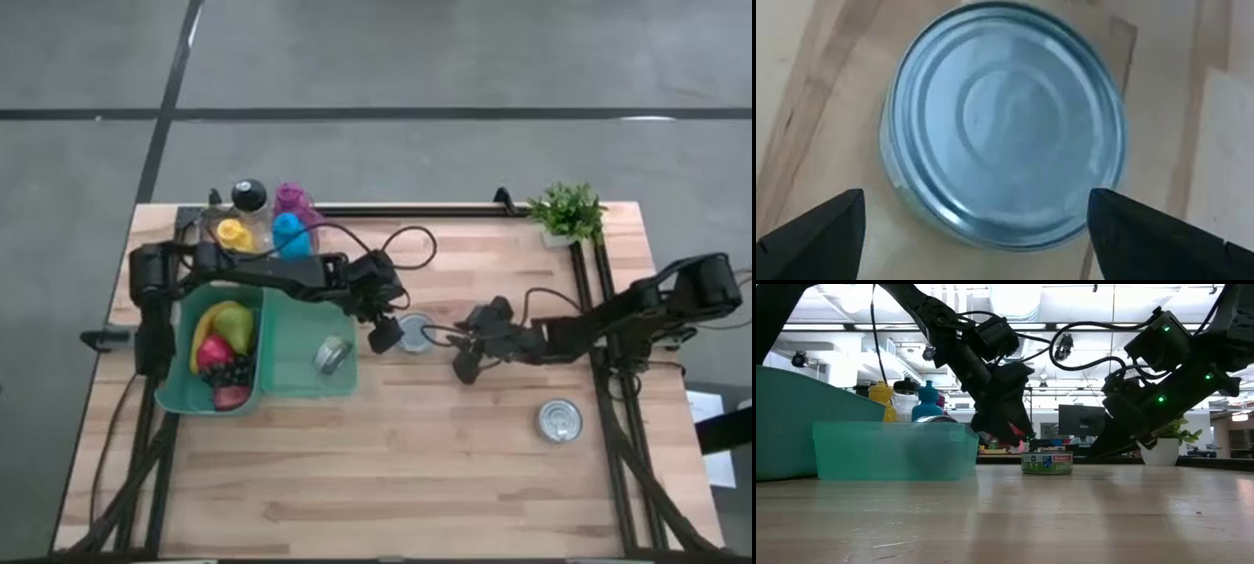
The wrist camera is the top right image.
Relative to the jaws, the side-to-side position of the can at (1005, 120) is 1.0 centimeters to the right.
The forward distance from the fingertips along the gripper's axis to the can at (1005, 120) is 3.3 centimeters.
